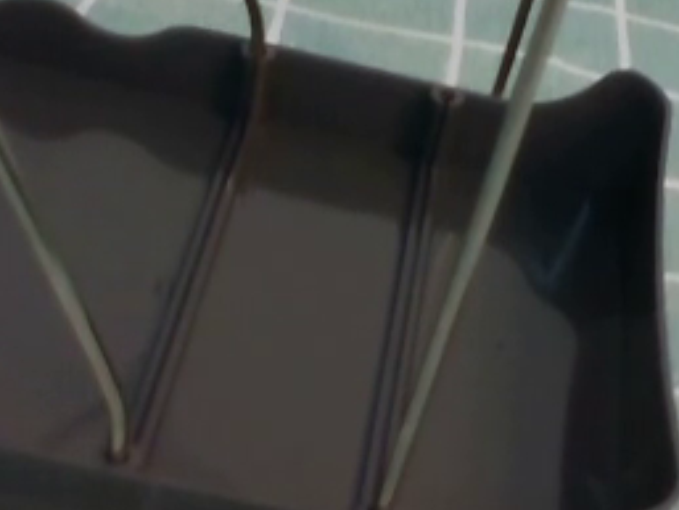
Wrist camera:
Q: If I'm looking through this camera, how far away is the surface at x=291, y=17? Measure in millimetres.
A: 448
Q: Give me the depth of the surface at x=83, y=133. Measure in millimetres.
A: 385
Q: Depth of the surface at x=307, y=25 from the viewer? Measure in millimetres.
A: 447
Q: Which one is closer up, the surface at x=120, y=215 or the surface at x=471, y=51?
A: surface at x=120, y=215
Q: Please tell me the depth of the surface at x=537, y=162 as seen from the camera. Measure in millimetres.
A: 390
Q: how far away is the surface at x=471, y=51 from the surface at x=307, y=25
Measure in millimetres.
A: 46
